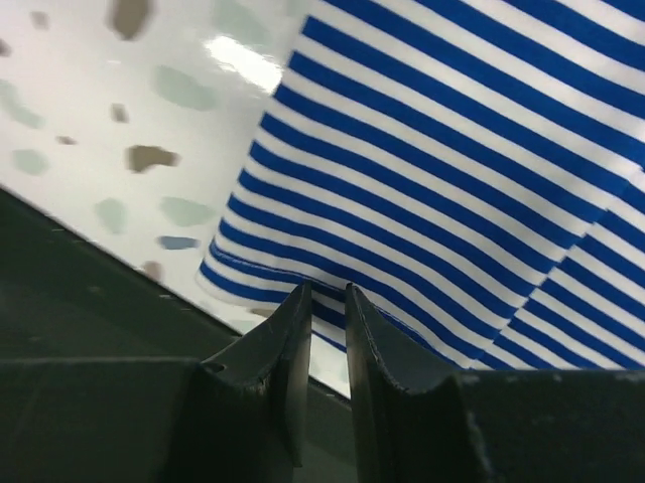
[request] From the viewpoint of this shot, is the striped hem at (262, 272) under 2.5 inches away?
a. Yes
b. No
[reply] b. No
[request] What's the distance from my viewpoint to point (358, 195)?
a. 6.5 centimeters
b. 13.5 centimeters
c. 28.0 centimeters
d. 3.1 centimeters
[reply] b. 13.5 centimeters
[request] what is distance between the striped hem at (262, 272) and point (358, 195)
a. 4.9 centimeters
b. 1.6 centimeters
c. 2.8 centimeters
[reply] a. 4.9 centimeters
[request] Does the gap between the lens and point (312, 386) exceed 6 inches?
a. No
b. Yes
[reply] b. Yes
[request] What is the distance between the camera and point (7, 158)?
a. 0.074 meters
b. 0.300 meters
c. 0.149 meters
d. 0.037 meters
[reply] c. 0.149 meters
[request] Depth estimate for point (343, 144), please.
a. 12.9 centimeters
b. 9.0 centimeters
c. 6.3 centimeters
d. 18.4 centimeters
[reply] a. 12.9 centimeters
